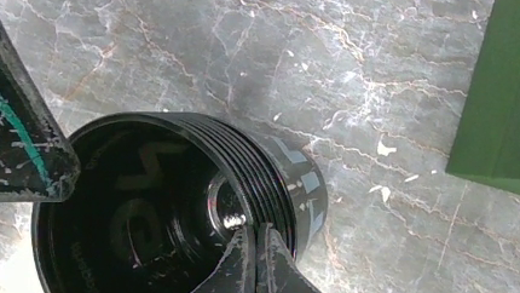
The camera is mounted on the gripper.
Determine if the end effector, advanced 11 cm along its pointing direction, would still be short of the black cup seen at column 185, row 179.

No

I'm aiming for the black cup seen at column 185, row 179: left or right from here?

Left

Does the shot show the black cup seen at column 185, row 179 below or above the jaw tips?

Above

